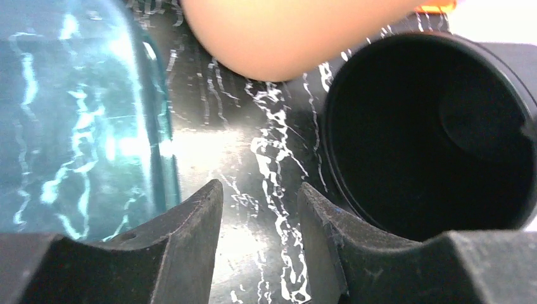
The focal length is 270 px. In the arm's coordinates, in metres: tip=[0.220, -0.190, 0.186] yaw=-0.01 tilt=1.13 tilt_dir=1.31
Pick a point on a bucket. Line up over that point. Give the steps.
Bucket: pixel (429, 135)
Going straight down, the gripper lands at: (186, 197)
Error right in the image ~ 0.296 m
Error up in the image ~ 0.084 m
Image right, in the arm's axes = (cos(yaw), sin(yaw)) = (cos(-0.01), sin(-0.01)) = (1.000, -0.010)
Image up, in the arm's axes = (-sin(yaw), cos(yaw)) = (0.010, 1.000)
Move = error right * image right + error up * image up = 0.296 * (1.000, -0.010) + 0.084 * (0.010, 1.000) = (0.297, 0.081) m
Target = tip + move = (0.220, -0.190) + (0.297, 0.081) = (0.517, -0.109) m
Length of the move = sqrt(0.297**2 + 0.081**2) = 0.308 m
Lined up before moving (within 0.02 m)? 0.308 >= 0.02, so no
